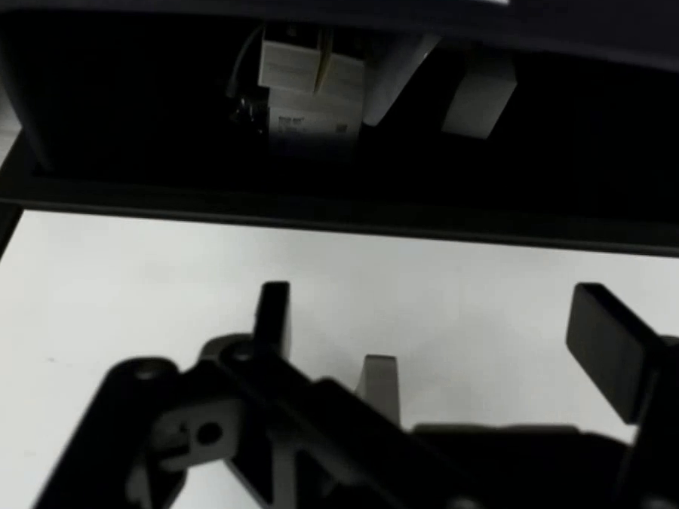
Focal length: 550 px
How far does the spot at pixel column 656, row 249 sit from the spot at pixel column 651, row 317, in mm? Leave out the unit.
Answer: 38
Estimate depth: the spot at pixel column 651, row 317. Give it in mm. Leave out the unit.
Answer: 245
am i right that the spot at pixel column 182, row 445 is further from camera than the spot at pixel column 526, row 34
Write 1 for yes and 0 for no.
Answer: 0
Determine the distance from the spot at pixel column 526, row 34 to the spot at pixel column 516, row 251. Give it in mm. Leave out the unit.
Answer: 96
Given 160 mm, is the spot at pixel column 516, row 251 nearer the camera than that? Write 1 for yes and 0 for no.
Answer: 0
